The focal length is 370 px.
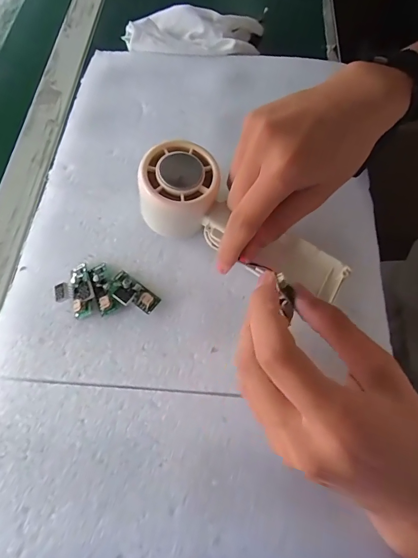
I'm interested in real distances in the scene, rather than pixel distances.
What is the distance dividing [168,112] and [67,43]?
0.625 feet

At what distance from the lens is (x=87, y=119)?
0.338 meters

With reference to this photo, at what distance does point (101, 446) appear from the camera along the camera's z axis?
0.813ft

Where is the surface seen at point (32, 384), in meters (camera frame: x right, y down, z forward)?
(-0.114, 0.065, 0.259)

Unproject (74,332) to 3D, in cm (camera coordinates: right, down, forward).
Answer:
(-9.2, 3.4, 26.8)

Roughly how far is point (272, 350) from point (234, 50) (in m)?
0.339

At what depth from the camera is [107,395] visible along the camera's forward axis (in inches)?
10.09

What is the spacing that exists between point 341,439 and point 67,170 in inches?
11.28

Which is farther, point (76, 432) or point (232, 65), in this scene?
point (232, 65)

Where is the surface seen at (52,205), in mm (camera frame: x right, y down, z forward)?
(-130, -63, 304)

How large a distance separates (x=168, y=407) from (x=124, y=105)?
273mm

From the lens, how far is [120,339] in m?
0.265

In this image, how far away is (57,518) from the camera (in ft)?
0.782

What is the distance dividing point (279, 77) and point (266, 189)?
0.230 m

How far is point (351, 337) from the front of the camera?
20.4 centimetres

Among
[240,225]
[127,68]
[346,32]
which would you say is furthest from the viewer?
[346,32]

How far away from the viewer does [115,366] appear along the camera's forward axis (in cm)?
26.0

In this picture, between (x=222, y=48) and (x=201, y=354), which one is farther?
(x=222, y=48)

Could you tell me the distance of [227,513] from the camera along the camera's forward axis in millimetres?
233

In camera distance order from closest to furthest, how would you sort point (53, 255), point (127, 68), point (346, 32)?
point (53, 255)
point (127, 68)
point (346, 32)

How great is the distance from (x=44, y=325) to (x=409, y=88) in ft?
0.992

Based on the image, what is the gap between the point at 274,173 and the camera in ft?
0.658
